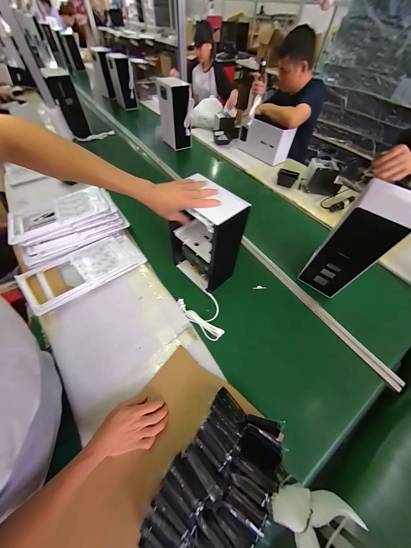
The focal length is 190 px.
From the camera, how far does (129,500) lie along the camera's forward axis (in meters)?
0.467

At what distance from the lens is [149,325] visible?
648 millimetres

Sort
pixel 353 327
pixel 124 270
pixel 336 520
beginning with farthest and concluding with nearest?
pixel 353 327 → pixel 124 270 → pixel 336 520

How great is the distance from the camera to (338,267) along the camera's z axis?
0.651m

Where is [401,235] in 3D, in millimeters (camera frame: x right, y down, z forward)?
(493, -96, 475)

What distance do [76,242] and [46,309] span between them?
0.291m

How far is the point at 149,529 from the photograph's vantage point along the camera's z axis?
36.3cm

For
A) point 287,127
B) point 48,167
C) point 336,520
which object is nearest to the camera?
point 336,520

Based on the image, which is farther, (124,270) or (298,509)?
(124,270)

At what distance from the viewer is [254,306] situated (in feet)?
2.389

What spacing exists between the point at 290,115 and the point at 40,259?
153.4cm

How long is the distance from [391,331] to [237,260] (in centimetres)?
70.5

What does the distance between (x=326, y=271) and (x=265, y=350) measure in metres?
0.360

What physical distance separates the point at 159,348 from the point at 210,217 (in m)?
0.426

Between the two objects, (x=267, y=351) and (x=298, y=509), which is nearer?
(x=298, y=509)

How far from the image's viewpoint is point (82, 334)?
2.068 ft

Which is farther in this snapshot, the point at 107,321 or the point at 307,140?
the point at 307,140

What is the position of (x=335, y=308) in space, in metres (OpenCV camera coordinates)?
(0.655, 0.172, 0.948)

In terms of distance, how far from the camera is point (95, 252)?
76.8cm

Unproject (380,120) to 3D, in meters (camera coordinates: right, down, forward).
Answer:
(1.751, -1.534, 1.888)

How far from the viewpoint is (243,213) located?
1.614 feet

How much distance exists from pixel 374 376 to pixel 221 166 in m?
1.441

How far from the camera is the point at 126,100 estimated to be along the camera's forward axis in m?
2.015
